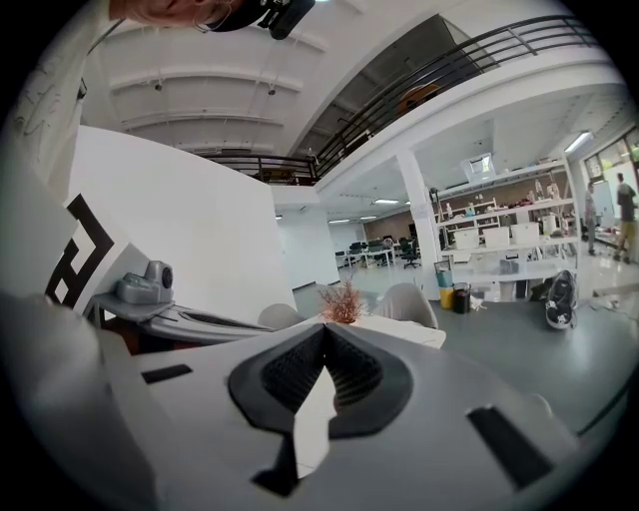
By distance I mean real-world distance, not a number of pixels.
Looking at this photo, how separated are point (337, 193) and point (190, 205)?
121.86 inches

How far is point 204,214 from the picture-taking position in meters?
1.188

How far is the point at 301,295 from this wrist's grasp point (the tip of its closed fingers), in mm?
4352

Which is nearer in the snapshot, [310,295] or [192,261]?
[192,261]

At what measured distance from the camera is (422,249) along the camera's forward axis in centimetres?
198.3

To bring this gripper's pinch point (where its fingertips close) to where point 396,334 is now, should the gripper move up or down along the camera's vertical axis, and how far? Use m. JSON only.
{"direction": "down", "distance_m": 0.301}

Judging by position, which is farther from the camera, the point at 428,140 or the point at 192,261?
the point at 428,140

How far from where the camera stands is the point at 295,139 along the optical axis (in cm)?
442.0

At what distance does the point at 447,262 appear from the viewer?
1716 millimetres

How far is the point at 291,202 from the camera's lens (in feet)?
11.507

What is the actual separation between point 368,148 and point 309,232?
3302 millimetres

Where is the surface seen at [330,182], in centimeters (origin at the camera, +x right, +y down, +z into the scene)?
(18.3, -163.4, 334.6)

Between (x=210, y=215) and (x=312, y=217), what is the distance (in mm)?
4116

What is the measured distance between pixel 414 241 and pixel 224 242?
6003 millimetres

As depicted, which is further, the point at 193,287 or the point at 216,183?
the point at 216,183

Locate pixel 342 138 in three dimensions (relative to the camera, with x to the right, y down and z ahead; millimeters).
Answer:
(460, -2647, 3017)

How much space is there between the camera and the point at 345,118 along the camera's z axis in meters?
4.742

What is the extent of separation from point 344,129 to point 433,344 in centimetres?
397.2

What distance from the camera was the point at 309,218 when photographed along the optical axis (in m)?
5.131

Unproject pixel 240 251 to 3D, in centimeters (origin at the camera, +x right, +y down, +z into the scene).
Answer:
(-81.3, -0.8, 137.1)

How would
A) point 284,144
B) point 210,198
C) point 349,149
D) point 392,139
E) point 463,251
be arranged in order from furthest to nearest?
1. point 284,144
2. point 349,149
3. point 392,139
4. point 463,251
5. point 210,198

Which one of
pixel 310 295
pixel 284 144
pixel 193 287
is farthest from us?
pixel 284 144

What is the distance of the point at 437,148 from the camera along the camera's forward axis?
2100 mm

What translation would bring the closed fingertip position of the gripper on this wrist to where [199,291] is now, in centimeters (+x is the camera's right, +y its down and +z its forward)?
(-105.1, 29.0, 94.9)

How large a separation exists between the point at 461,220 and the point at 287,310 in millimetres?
2332

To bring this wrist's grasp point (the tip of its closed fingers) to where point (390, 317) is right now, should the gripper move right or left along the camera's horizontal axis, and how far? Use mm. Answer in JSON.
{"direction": "right", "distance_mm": 499}

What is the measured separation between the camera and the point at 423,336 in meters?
0.488
